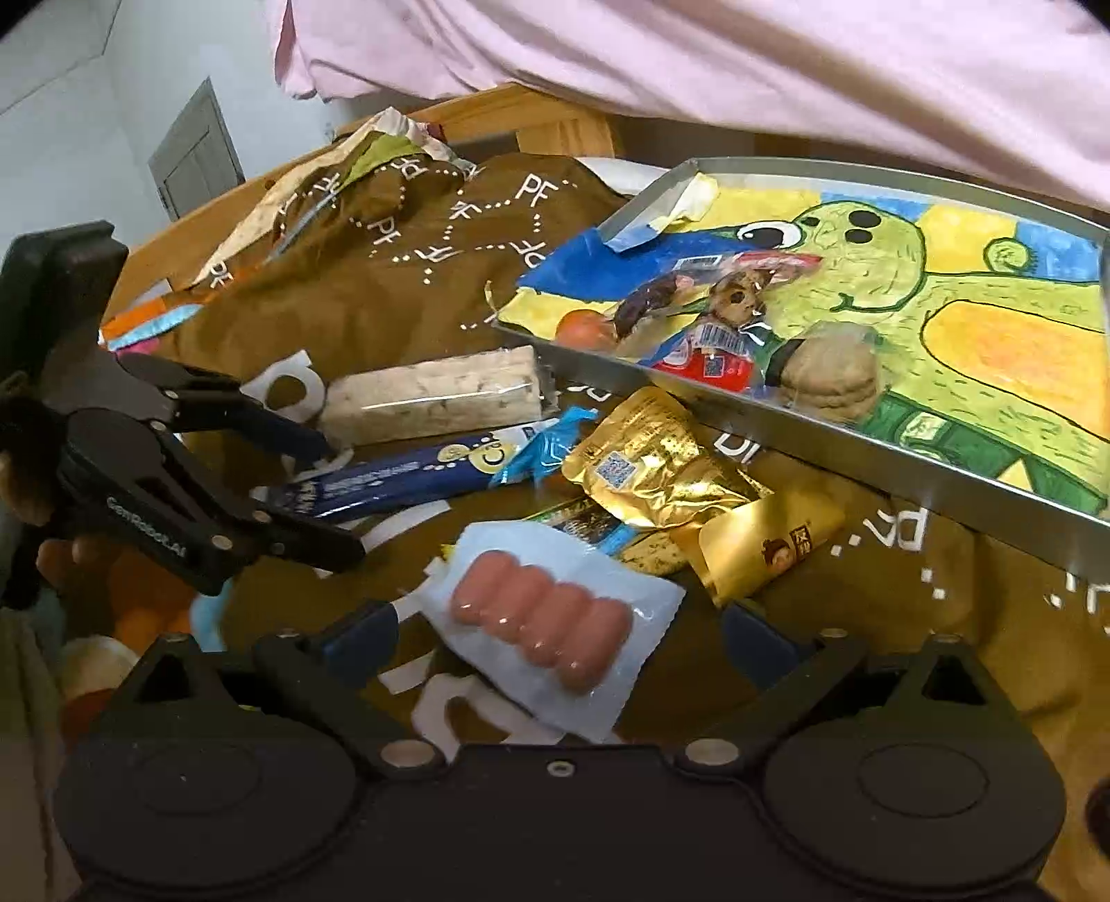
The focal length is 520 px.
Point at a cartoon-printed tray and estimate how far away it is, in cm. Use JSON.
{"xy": [988, 427], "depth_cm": 16.6}
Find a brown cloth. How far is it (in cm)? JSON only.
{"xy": [900, 574], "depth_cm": 15.7}
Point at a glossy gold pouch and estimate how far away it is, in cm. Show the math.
Position in the image: (642, 465)
Endpoints: (603, 421), (702, 519)
Apparent size = √((702 - 603)² + (519 - 421)²) = 139 px
Actual size ≈ 5.7 cm
Distance = focal length · actual size / apparent size = 520 · 5.7 / 139 = 21.3 cm
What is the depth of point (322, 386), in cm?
29.9
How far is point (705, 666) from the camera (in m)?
0.16
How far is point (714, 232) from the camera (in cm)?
34.3
